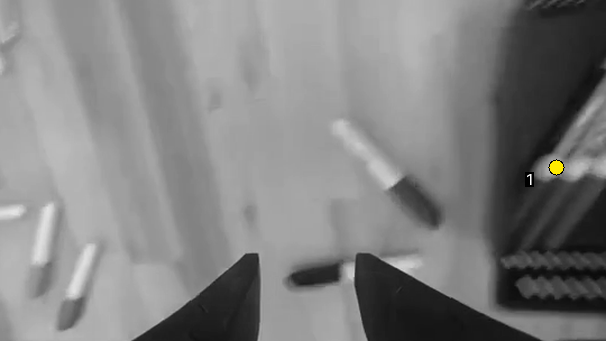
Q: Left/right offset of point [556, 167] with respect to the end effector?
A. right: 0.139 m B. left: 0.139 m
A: A. right: 0.139 m
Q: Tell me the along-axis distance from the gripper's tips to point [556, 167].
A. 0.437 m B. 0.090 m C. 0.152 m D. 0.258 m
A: B. 0.090 m
